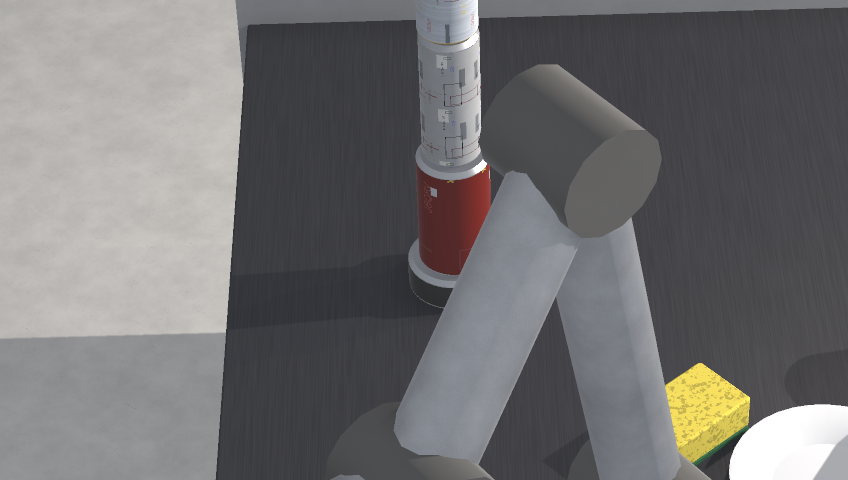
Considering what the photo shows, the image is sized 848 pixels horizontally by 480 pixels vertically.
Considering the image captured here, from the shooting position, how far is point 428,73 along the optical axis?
88.53 inches

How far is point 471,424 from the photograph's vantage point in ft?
5.786

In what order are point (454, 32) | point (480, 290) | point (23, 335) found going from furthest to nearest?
1. point (23, 335)
2. point (454, 32)
3. point (480, 290)

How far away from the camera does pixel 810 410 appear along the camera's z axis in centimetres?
227.6

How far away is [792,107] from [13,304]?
4.289 ft

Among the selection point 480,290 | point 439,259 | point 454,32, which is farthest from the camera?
point 439,259

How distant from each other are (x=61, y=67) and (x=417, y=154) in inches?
65.96

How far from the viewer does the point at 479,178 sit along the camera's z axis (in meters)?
2.320

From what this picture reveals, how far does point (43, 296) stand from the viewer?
139.01 inches

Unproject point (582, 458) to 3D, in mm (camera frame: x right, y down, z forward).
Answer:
(125, 172, 2071)

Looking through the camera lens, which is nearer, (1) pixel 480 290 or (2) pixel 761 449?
(1) pixel 480 290

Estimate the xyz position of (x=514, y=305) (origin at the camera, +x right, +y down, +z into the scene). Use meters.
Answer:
(0.061, 0.044, 1.757)

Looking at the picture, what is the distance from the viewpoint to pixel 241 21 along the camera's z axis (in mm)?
2742

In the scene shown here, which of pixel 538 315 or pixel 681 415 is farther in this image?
pixel 681 415

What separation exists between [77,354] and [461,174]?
1253 mm

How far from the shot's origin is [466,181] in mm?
2312

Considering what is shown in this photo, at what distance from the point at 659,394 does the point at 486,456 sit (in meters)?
0.337

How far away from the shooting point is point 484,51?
269.8cm

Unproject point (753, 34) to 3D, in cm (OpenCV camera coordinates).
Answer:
(33.9, -21.2, 270.6)

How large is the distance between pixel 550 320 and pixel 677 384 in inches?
6.66

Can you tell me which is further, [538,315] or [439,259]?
[439,259]

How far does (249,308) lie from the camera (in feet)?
7.926

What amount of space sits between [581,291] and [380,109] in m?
0.817
